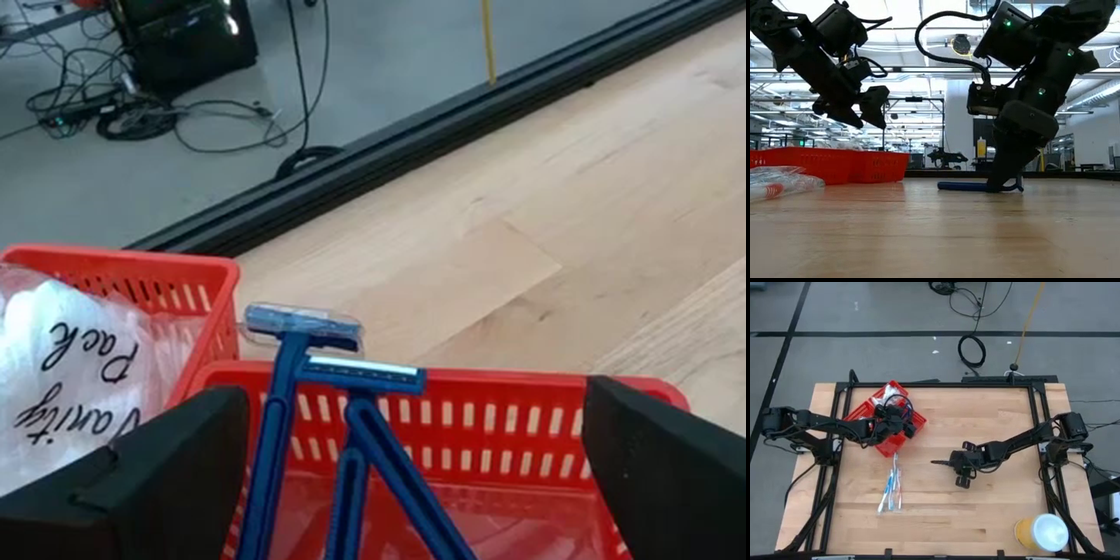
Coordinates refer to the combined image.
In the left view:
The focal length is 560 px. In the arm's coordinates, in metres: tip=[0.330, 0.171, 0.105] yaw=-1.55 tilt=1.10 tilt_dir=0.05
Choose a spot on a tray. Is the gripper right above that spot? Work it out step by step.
Tray: pixel (498, 434)
Spot straight below the gripper: (413, 543)
Gap right in the image ≈ 0.031 m
Gap up in the image ≈ 0.034 m
Image right, in the arm's axes = (cos(yaw), sin(yaw)) = (cos(-1.55), sin(-1.55)) = (0.021, -1.000)
Image up, in the arm's axes = (-sin(yaw), cos(yaw)) = (1.000, 0.021)
Move = gap right × image right + gap up × image up = 0.031 × (0.021, -1.000) + 0.034 × (1.000, 0.021) = (0.035, -0.030) m
Target = tip + move = (0.330, 0.171) + (0.035, -0.030) = (0.365, 0.141) m
Length of the move = √(0.035² + (-0.030)²) = 0.046 m
Lined up (within 0.02 m)? 0.046 ≥ 0.02, so no
